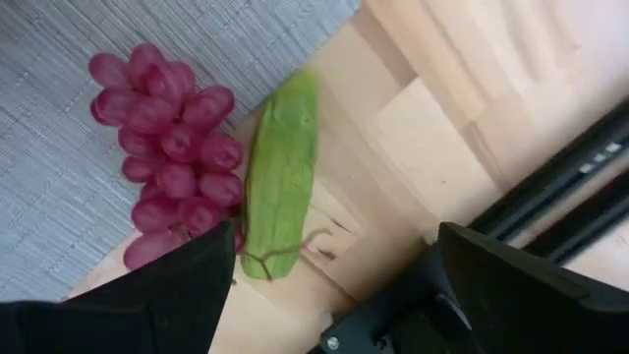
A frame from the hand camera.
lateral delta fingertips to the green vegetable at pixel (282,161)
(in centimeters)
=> 2.7 cm left
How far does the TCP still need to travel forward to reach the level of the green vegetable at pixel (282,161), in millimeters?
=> 67 mm
